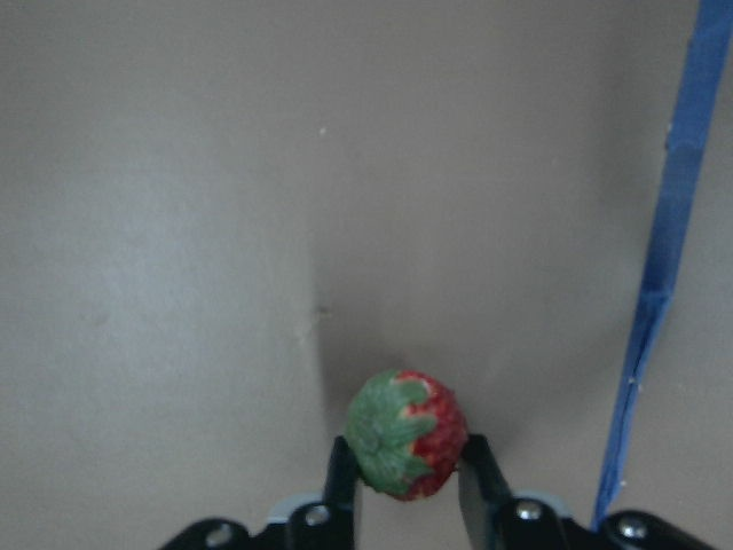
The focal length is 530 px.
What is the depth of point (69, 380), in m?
0.145
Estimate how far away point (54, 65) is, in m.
0.123
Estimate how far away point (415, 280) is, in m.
0.143
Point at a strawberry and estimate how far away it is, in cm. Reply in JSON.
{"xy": [406, 435], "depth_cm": 13.4}
